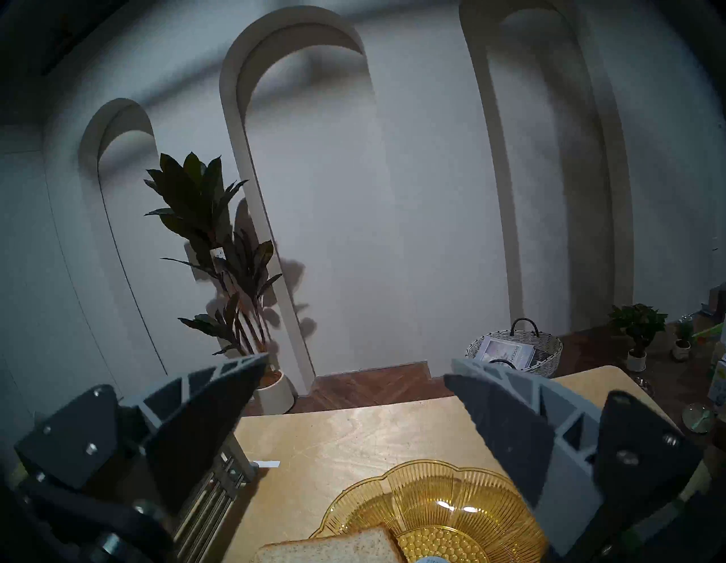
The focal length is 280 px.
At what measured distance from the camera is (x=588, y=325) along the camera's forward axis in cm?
163.5

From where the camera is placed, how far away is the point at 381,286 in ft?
5.620

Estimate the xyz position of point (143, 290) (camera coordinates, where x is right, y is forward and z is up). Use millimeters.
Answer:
(-1639, 1914, -62)

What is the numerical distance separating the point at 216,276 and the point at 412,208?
3.639ft

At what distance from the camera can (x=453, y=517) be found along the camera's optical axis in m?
0.234

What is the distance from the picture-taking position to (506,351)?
44.48 inches

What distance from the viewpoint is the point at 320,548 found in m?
0.197

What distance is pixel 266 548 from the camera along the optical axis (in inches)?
7.61

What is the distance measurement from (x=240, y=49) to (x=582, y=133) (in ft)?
6.536

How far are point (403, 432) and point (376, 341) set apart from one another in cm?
146.8

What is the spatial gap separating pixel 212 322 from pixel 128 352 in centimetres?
106.7

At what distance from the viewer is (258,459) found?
14.43 inches

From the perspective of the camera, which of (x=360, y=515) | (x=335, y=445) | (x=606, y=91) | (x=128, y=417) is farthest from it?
(x=606, y=91)

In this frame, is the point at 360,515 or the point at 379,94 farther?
the point at 379,94

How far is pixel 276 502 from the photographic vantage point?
0.293 m

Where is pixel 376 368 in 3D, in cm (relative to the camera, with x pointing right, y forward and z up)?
(11.4, 186.6, -59.3)

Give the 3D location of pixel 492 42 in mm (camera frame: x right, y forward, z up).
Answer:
(736, 1276, 1329)

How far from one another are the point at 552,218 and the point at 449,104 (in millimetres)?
881

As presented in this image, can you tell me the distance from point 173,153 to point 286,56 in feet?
2.809

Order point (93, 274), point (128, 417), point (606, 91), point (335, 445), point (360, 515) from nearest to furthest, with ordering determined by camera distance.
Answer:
point (128, 417), point (360, 515), point (335, 445), point (606, 91), point (93, 274)

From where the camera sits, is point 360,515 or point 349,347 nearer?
point 360,515

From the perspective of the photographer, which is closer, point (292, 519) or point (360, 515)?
point (360, 515)

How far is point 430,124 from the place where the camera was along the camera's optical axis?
4.183ft
